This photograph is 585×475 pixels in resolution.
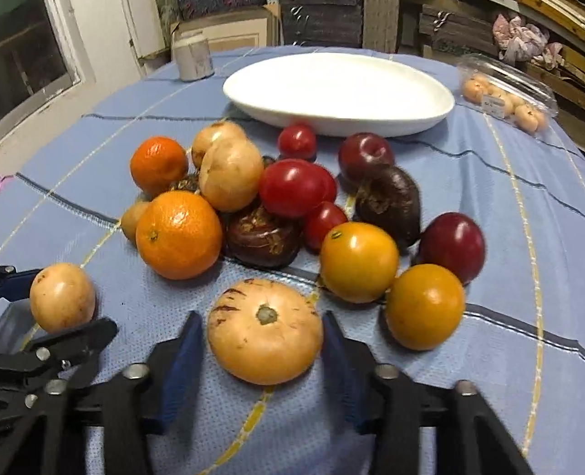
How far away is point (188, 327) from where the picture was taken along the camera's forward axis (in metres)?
0.102

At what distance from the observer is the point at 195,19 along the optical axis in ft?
3.720

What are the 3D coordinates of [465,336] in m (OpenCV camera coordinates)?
(0.093, 0.050, 0.121)

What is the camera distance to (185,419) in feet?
0.329

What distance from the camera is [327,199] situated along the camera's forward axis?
164 mm

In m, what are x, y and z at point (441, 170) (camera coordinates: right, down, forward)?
(0.129, -0.057, 0.210)

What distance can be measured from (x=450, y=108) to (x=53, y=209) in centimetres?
41.0

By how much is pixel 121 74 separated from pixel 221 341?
5.221 feet

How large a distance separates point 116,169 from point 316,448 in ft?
0.958

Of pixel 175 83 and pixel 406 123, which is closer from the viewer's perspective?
pixel 406 123

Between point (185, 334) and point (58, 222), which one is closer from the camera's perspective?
point (185, 334)

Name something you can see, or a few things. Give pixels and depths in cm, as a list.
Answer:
- pale-yellow fruit (62,297): 11.2 cm
- striped pale-orange fruit (265,331): 9.8 cm

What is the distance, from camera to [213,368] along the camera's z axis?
0.118m

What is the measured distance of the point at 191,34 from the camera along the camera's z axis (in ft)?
1.210

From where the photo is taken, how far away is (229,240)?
149 millimetres

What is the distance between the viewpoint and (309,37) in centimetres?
112.5

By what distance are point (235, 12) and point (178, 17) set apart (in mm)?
451
